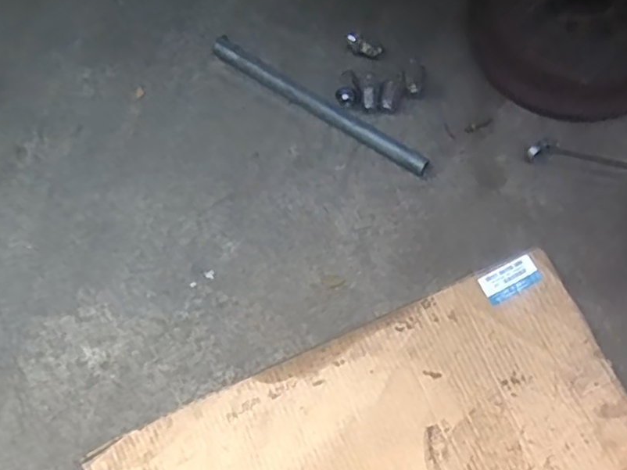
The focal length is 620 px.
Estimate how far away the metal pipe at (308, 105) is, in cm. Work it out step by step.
Opposite edges: (214, 44), (429, 171)
Real size ≈ 30.7 cm
Apparent size = √((429 - 214)² + (171 - 44)²) = 250 px
Depth = focal length × real size / apparent size = 620 × 30.7 / 250 = 76.1 cm
